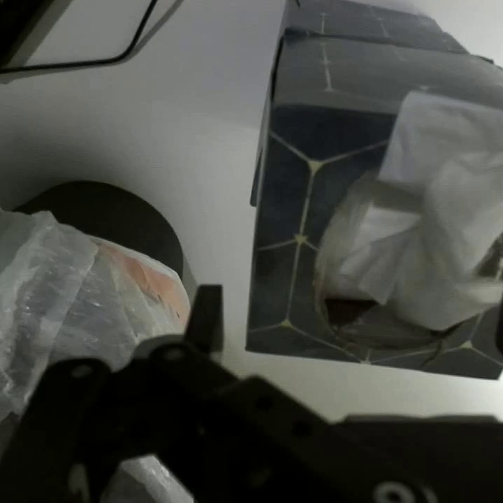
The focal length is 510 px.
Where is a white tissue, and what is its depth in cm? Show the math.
Pixel: (408, 242)
Edge pixels: (389, 307), (497, 110)
Span in pixels = √((497 - 389)² + (307 - 110)²) = 225 px
Physical span ≈ 7.9 cm
Distance from the camera = focal length · physical span / span in pixels = 510 · 7.9 / 225 = 17.9 cm
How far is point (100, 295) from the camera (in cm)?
28.0
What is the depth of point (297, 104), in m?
0.15
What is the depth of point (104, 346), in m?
0.26
